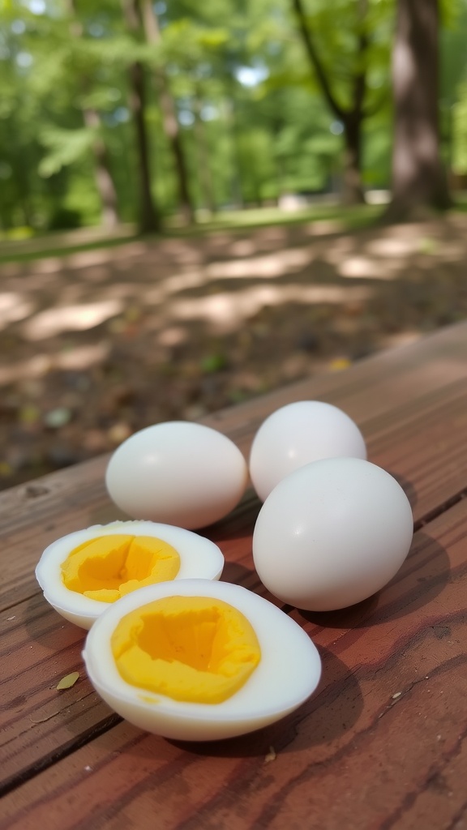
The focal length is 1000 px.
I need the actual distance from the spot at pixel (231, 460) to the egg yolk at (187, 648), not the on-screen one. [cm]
The spot at pixel (231, 460) and the egg yolk at (187, 648) sit about 6.2 centimetres from each other.
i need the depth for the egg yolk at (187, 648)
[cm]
Along the camera's viewing axis, the egg yolk at (187, 648) is 22.9 centimetres out.
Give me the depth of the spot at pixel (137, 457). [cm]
The estimated depth of the spot at pixel (137, 457) from the camera is 27.4 centimetres.
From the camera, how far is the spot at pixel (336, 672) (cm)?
The photo places the spot at pixel (336, 672) at a depth of 23.2 centimetres.
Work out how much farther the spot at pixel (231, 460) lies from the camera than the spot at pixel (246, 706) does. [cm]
The additional distance from the camera to the spot at pixel (231, 460), beyond the spot at pixel (246, 706), is 5.6 centimetres.
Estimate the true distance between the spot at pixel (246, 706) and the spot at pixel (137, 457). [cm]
The direct distance between the spot at pixel (246, 706) and the spot at pixel (137, 457) works out to 8.2 centimetres.
